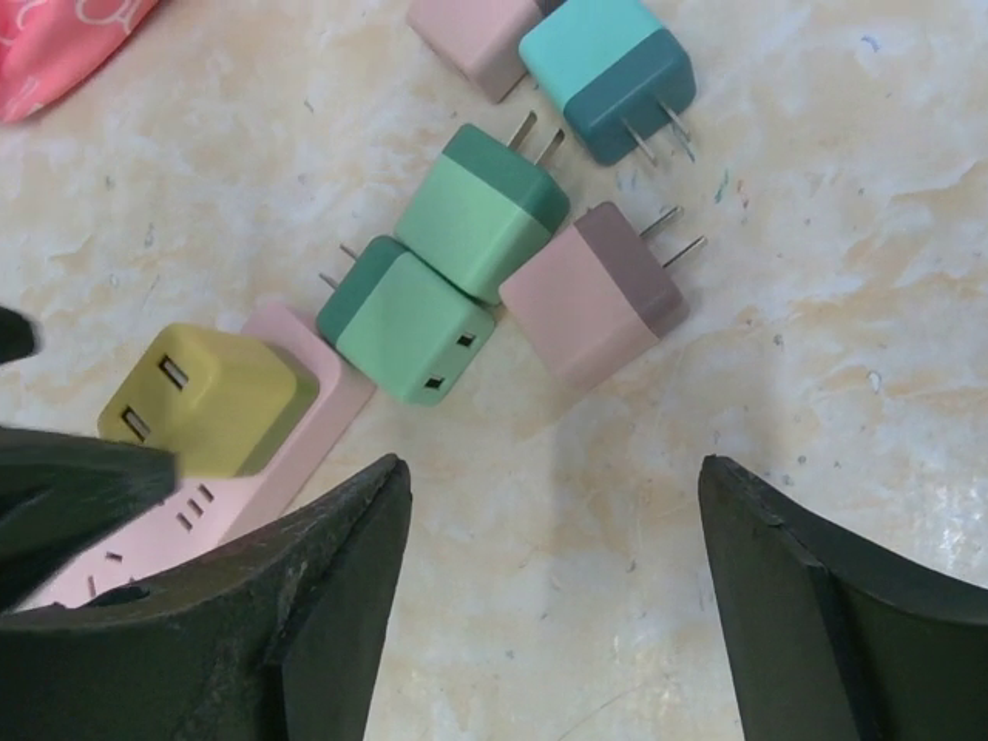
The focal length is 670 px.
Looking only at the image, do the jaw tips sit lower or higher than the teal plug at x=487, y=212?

lower

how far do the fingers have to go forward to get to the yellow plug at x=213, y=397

roughly 3.0 centimetres

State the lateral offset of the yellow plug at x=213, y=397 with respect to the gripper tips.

9.4 centimetres left

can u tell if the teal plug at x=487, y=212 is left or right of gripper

left

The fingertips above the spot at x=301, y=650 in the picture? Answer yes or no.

yes

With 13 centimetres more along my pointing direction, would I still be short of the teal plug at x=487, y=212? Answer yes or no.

no

